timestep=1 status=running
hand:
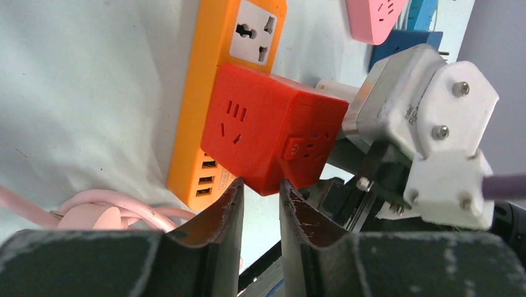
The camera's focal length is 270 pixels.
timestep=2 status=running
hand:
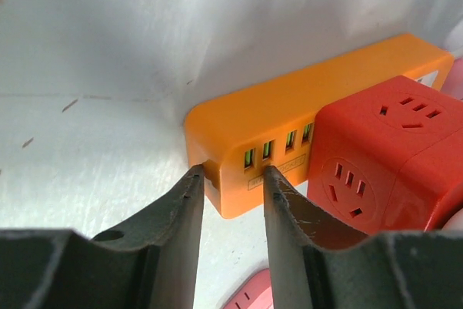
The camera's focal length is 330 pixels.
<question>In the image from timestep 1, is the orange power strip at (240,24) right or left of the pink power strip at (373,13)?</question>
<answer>Left.</answer>
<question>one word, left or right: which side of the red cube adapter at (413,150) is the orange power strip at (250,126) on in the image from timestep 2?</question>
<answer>Left.</answer>
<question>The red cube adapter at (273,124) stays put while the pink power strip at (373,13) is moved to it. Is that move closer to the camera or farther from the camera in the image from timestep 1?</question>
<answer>Closer.</answer>
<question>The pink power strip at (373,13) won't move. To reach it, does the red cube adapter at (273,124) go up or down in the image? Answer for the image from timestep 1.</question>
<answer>Up.</answer>
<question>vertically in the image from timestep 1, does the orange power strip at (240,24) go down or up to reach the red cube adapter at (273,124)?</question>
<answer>Down.</answer>
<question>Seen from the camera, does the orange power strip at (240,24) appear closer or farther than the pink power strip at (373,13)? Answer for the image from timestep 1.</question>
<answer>Closer.</answer>
